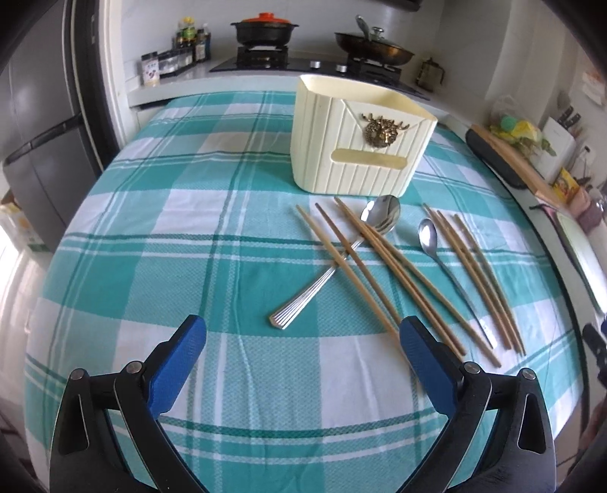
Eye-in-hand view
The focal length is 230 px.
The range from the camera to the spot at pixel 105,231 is 21.3 cm.
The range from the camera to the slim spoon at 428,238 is 24.5 cm.
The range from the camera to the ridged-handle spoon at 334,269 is 22.1 cm.
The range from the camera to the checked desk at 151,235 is 21.9 cm.
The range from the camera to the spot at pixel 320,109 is 19.9 cm.
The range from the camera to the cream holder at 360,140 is 22.5 cm.
